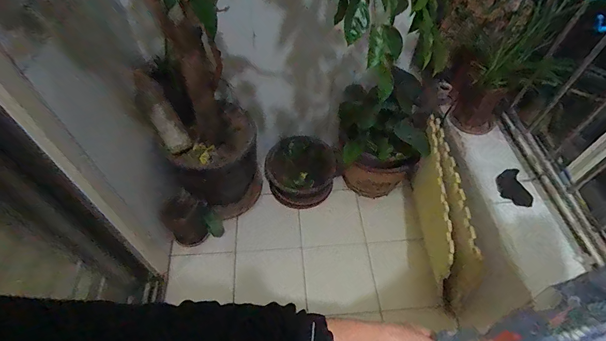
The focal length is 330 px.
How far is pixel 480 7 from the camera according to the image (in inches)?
44.69

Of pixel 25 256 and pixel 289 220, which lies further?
pixel 289 220

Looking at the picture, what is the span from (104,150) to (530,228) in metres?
1.433

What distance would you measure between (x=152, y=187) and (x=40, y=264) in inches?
16.41

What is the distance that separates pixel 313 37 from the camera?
3.879 ft

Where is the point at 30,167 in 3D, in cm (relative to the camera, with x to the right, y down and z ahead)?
(-61.7, -0.8, 73.9)

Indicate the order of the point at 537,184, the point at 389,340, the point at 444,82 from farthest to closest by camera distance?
the point at 444,82 > the point at 537,184 > the point at 389,340

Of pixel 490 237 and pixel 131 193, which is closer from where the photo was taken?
pixel 490 237

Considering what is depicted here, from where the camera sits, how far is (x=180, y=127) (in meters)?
1.171

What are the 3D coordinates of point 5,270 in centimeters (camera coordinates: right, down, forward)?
(-95.7, 32.2, 104.8)

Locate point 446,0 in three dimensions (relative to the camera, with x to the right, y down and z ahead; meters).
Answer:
(0.514, -0.611, 1.168)

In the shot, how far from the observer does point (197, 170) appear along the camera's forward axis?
126.5 centimetres

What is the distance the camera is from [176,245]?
4.512ft

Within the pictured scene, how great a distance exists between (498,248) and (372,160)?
0.544 meters

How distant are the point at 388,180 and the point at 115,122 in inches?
43.64

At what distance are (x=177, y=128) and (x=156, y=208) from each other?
353mm

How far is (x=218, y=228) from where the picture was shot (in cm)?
143.9

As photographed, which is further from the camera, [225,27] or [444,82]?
[444,82]

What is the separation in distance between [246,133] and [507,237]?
3.517 ft

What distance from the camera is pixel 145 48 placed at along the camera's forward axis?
1.045 meters

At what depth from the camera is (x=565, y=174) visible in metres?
1.033

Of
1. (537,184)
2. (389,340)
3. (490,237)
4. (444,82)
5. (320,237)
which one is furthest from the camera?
(320,237)

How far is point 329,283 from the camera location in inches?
56.95
